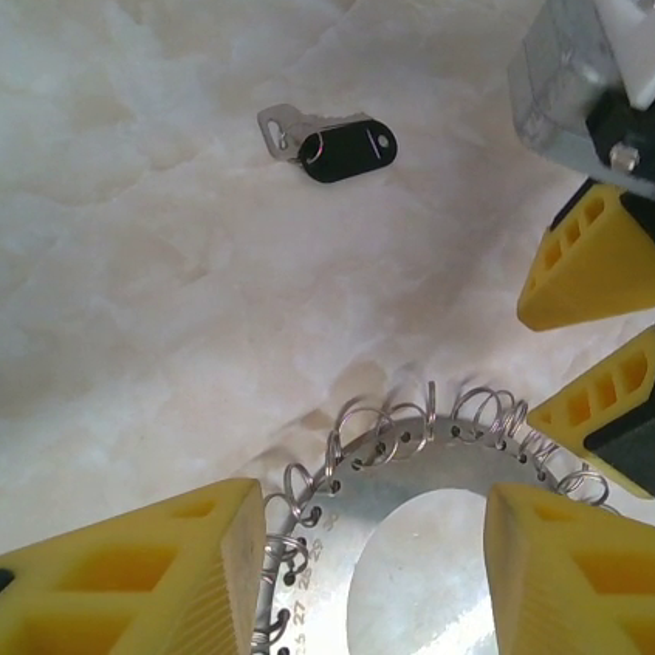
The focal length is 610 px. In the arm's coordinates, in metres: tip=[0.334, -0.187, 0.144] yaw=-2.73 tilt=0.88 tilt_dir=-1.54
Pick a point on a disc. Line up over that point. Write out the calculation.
Disc: pixel (397, 493)
Where the gripper would land: (214, 507)
Offset right in the image ≈ 0.068 m
Offset up in the image ≈ 0.006 m
Image right, in the arm's axes = (cos(yaw), sin(yaw)) = (cos(-2.73), sin(-2.73)) = (-0.916, -0.400)
Image up, in the arm's axes = (-sin(yaw), cos(yaw)) = (0.400, -0.916)
Move = offset right × image right + offset up × image up = 0.068 × (-0.916, -0.400) + 0.006 × (0.400, -0.916) = (-0.060, -0.033) m
New position = tip + move = (0.334, -0.187) + (-0.060, -0.033) = (0.274, -0.220) m
Distance to move = √((-0.060)² + (-0.033)²) = 0.068 m
Lined up before the move (within 0.02 m)? 0.068 ≥ 0.02, so no
